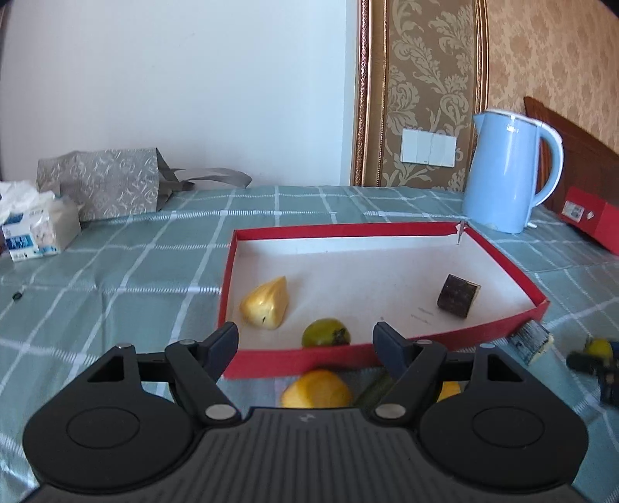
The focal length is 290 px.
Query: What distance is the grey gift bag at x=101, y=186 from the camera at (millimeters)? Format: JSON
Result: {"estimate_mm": 428}
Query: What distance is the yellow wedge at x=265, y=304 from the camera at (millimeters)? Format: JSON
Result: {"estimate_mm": 230}
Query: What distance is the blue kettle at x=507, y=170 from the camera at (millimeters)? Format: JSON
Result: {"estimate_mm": 436}
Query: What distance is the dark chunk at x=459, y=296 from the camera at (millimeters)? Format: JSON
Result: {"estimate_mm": 246}
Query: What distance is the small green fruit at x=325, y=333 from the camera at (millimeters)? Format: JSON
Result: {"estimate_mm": 199}
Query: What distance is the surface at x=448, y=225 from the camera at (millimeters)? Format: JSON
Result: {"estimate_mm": 378}
